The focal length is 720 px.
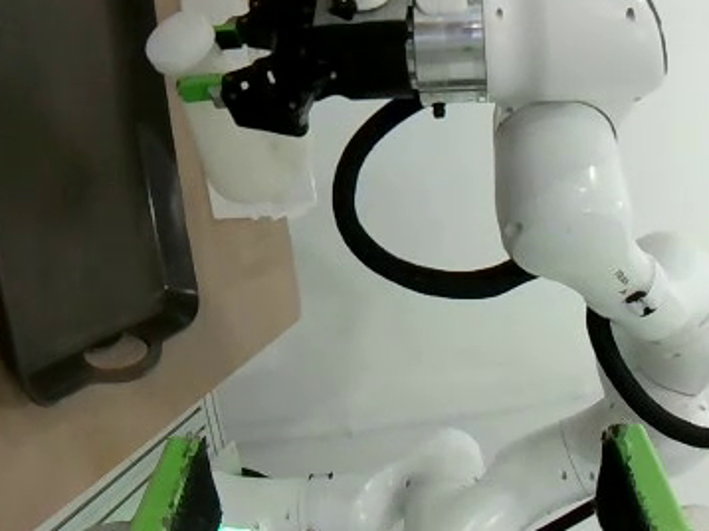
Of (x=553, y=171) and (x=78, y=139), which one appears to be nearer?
(x=553, y=171)

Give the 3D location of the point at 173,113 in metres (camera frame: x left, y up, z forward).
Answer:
(0.192, 0.158, 0.731)

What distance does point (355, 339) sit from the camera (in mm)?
1923

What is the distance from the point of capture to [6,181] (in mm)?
451

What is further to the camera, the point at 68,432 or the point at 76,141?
the point at 76,141

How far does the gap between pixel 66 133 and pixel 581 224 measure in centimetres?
39.2

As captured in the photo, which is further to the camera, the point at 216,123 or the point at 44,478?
the point at 216,123

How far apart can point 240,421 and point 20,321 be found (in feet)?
5.44

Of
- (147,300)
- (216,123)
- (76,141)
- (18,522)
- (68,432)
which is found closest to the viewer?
(18,522)

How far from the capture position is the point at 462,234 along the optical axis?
1767 millimetres

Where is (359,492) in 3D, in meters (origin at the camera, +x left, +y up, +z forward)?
(-0.006, -0.329, 1.008)

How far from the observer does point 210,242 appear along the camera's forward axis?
791mm

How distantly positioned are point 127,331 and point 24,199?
0.527ft

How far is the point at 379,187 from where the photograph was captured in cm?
178.5

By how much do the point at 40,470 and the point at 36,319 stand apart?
0.10 meters

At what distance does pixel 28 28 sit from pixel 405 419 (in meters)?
1.65

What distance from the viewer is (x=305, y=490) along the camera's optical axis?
3.377ft

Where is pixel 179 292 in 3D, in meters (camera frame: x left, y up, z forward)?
(0.167, -0.026, 0.675)

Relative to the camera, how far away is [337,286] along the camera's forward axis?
1.88m

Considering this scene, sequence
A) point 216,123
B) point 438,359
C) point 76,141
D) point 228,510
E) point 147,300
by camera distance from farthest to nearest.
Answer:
point 438,359
point 228,510
point 216,123
point 147,300
point 76,141

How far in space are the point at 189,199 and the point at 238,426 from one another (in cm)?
143.2

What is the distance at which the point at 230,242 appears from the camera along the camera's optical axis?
0.85m

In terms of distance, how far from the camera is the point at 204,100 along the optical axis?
509 millimetres
